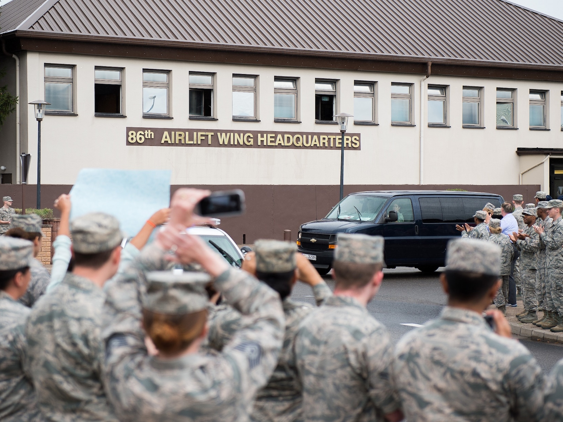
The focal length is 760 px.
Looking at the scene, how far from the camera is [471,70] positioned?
30962 mm

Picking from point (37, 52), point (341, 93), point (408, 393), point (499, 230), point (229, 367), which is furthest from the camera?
point (341, 93)

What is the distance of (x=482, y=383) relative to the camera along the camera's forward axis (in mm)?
2932

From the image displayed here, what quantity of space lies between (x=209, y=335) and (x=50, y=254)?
18828 mm

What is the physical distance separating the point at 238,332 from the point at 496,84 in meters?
30.9

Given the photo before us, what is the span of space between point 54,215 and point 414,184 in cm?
1412

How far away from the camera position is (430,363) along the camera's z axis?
119 inches

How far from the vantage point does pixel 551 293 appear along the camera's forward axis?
1133cm

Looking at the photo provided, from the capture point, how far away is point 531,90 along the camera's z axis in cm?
3259

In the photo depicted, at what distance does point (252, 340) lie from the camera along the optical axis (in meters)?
2.62

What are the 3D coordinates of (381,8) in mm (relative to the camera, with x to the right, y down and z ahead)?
(4258, -8589, 32299)

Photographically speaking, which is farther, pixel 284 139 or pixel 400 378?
pixel 284 139

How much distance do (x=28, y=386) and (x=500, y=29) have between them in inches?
1303

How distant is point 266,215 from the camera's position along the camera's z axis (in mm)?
26965

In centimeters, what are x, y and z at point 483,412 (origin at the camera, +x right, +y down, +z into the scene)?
(79, 78, 297)

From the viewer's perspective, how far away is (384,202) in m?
18.3

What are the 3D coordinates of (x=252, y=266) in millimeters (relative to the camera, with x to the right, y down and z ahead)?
(-142, 265, 3667)

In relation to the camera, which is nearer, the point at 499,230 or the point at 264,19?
the point at 499,230

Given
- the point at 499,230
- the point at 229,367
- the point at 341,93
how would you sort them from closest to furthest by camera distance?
the point at 229,367, the point at 499,230, the point at 341,93

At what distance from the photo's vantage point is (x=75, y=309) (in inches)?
121

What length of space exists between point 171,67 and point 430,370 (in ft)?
80.7

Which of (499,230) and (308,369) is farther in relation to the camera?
(499,230)

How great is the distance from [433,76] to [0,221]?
18191 mm
